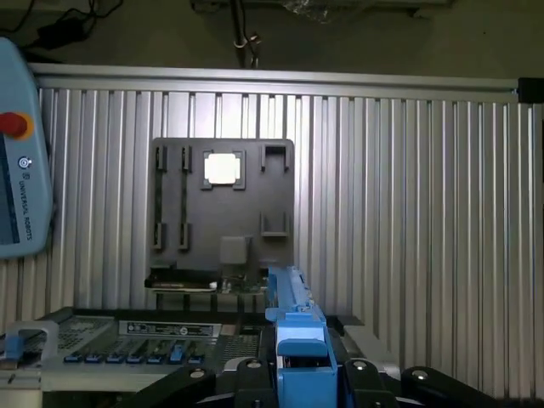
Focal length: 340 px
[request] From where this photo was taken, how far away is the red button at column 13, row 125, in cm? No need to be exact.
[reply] Roughly 42 cm from the viewpoint.
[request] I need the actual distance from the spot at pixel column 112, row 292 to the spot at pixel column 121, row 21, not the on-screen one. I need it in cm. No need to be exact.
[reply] About 125 cm apart.
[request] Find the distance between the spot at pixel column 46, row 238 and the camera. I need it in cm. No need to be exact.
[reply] I'd estimate 45 cm.
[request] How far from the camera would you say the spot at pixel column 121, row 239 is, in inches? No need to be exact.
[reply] Around 19 in.
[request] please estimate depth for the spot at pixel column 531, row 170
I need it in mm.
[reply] Roughly 507 mm.
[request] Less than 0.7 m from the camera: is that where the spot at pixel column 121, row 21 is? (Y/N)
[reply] N.
